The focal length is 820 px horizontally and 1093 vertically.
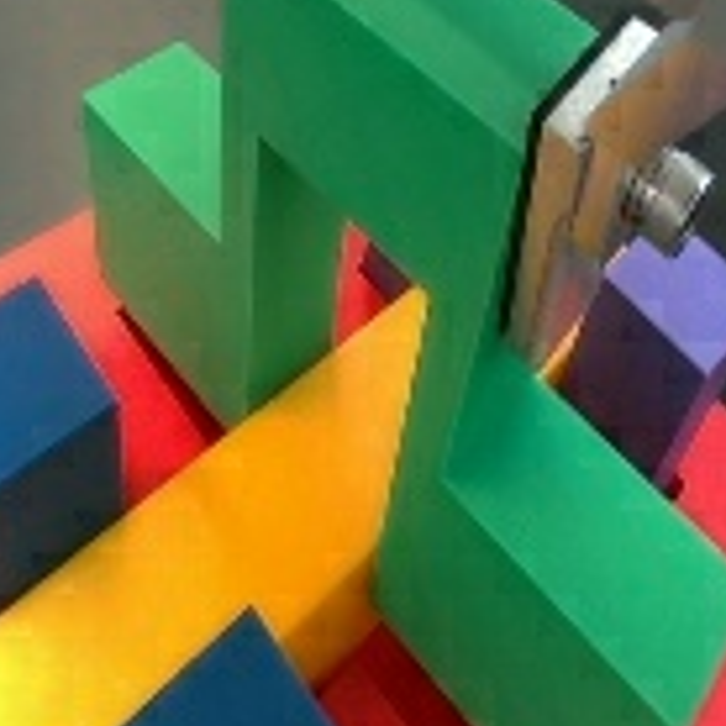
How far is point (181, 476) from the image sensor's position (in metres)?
0.177

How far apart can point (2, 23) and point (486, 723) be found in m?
0.337

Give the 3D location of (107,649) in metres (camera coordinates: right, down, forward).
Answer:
(-0.048, 0.041, 0.155)

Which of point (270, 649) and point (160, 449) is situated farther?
point (160, 449)

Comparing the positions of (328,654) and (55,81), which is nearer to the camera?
(328,654)

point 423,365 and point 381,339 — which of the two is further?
point 381,339

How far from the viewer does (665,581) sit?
14.0 cm

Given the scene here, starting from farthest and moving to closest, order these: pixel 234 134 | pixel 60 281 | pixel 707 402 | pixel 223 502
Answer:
1. pixel 60 281
2. pixel 707 402
3. pixel 223 502
4. pixel 234 134

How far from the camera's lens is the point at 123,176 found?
18.6 centimetres

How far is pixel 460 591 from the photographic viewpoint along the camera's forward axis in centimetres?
15.4

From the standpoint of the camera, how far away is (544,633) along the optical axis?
0.140 meters

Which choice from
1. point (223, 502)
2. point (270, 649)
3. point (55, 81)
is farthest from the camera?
point (55, 81)

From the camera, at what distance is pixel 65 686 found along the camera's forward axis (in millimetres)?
150

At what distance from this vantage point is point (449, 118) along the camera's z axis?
0.367 feet

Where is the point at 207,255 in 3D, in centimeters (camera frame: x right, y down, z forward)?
(-3.3, -1.7, 17.4)

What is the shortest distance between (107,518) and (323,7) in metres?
0.093

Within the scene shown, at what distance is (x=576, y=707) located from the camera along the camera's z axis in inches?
5.55

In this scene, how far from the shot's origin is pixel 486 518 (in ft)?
0.467

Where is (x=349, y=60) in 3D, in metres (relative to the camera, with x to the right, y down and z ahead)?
(-0.002, -0.034, 0.122)

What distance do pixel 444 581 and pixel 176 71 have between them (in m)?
0.110

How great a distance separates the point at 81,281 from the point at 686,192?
0.184 metres

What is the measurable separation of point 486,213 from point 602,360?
99mm

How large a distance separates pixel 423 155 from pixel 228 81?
46 millimetres
